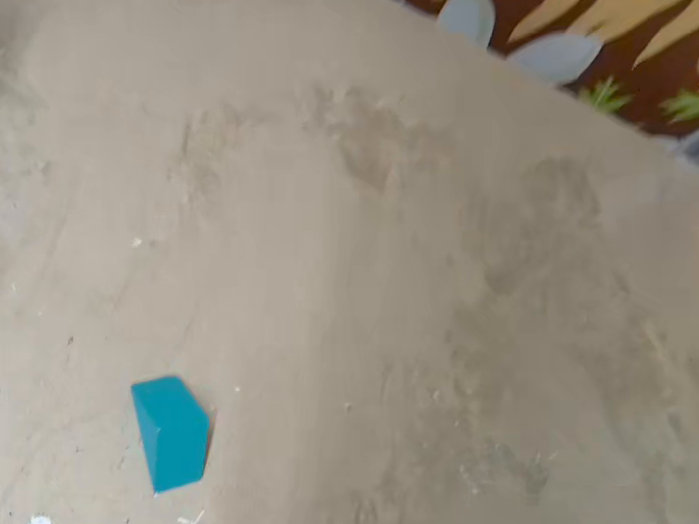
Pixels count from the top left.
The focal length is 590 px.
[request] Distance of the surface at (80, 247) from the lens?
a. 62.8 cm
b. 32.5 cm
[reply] b
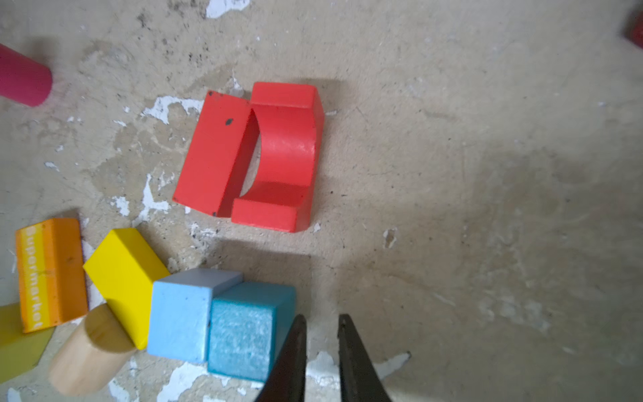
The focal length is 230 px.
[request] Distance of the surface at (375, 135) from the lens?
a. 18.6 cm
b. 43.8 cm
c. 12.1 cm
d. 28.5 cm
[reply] c
